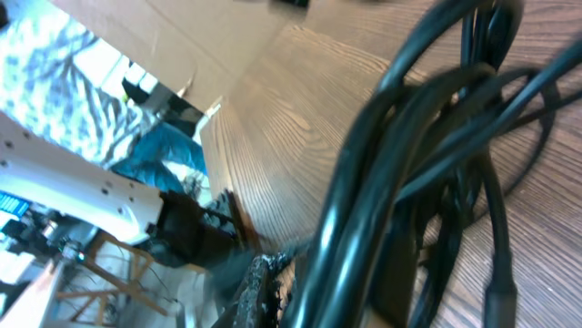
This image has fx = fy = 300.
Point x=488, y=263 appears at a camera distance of 25 cm.
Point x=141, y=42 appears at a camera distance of 74 cm.
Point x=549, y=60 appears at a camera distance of 30 cm.
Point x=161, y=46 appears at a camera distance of 76 cm.
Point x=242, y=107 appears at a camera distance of 78 cm.
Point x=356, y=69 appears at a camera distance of 52 cm.
